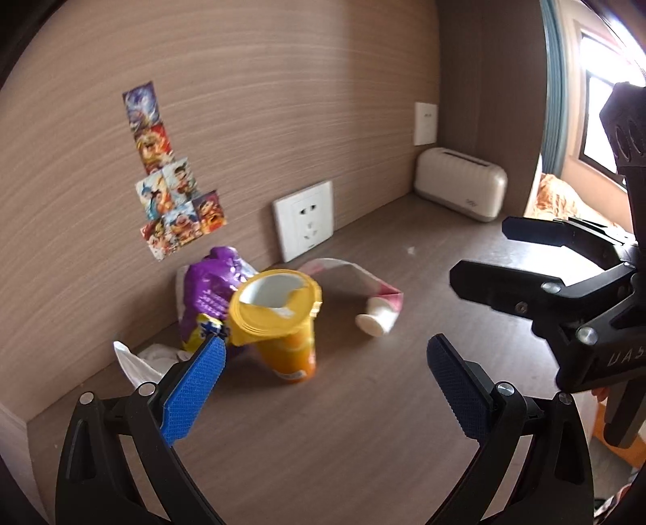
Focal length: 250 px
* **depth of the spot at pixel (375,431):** 15.8cm
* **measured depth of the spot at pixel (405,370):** 19.7cm
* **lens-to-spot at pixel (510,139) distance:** 31.9cm
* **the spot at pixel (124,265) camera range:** 18.0cm
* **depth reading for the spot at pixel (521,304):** 7.1cm
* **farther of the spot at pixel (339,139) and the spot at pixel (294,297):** The spot at pixel (339,139)
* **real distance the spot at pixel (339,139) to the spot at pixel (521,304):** 28.5cm
